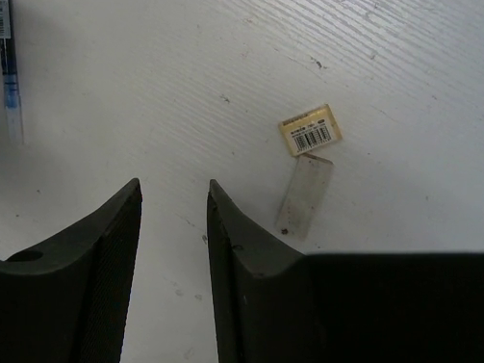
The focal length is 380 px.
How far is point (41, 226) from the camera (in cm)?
32.1
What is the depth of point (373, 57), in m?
0.220
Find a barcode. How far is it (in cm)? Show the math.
Pixel: (312, 138)
Edge pixels: (296, 144), (328, 132)
Span in the image = √((328 - 296)² + (144 - 132)²) = 34 px
Real span ≈ 2.0 cm
Distance from the camera = focal length · real span / span in the image = 380 · 2.0 / 34 = 22.4 cm
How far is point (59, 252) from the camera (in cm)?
7.9
